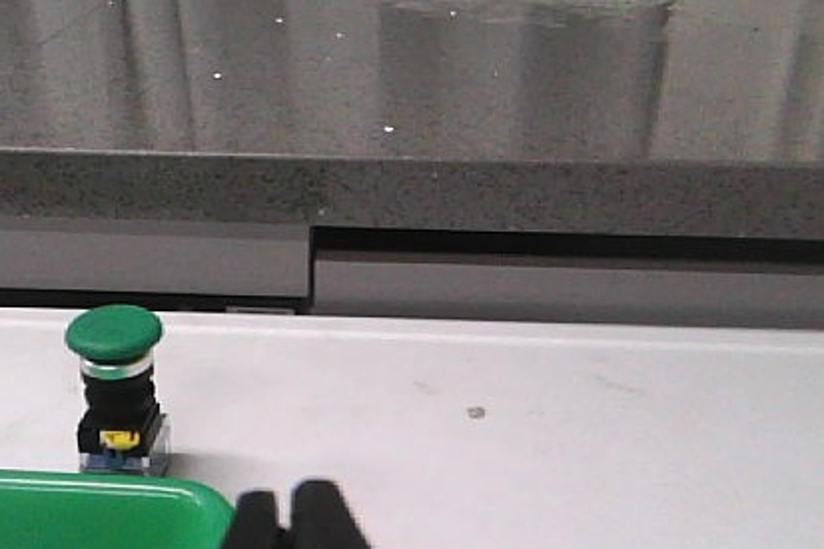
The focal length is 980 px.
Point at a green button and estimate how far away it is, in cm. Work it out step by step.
Location: (110, 334)
Opposite edges: (66, 333), (162, 333)
Span in the image = 162 − 66 = 96 px
True span ≈ 3.7 cm
Distance from the camera = focal length × true span / span in the image = 980 × 3.7 / 96 = 37.8 cm
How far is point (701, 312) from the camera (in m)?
0.546
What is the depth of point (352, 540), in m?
0.098
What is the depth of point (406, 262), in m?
0.547
